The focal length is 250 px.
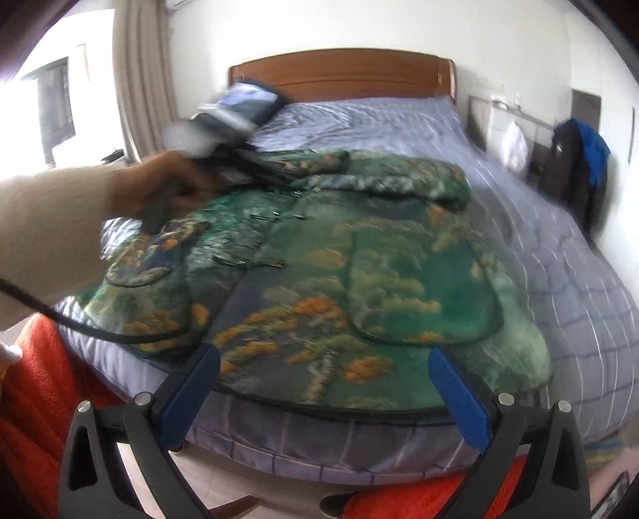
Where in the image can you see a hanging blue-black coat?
[579, 168]

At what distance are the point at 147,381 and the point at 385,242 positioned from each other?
29.1 cm

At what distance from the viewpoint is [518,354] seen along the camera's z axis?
0.459 feet

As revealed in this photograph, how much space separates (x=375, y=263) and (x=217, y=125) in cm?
20.4

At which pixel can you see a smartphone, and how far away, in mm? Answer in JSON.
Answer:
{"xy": [256, 102], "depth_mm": 184}

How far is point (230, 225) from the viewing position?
1.032ft

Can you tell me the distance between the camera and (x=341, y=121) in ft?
4.012

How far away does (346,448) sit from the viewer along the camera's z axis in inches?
6.27

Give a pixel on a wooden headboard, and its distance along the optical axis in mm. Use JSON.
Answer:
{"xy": [340, 76], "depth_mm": 1353}

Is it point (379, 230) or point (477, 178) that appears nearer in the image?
point (379, 230)

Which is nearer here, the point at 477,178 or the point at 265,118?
the point at 265,118

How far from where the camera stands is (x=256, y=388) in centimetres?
14.9

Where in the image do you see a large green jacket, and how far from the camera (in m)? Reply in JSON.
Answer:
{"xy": [360, 272], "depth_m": 0.229}

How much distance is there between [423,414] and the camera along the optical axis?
0.452 ft

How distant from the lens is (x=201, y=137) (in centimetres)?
18.3

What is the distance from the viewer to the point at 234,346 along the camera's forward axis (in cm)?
17.0

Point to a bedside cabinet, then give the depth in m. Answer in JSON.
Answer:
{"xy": [499, 132], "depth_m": 1.105}

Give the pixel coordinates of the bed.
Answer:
(559, 248)

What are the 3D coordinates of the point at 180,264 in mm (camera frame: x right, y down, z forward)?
(-167, -14, 255)

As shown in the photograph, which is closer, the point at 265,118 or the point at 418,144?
the point at 265,118

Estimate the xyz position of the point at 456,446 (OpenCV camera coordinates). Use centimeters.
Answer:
(10.6, 13.5, 13.8)

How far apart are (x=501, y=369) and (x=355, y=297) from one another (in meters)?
0.137

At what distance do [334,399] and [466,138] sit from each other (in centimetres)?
145.0
